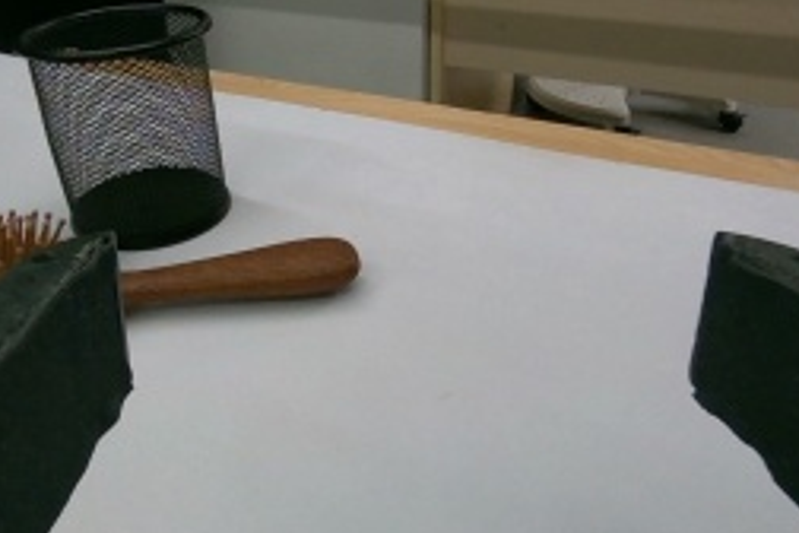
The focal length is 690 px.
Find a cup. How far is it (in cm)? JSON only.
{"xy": [118, 58], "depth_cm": 28.9}
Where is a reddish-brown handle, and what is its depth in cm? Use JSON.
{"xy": [299, 268], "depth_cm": 28.6}
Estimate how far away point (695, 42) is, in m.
1.293
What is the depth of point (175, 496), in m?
0.209
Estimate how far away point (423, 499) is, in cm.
20.5
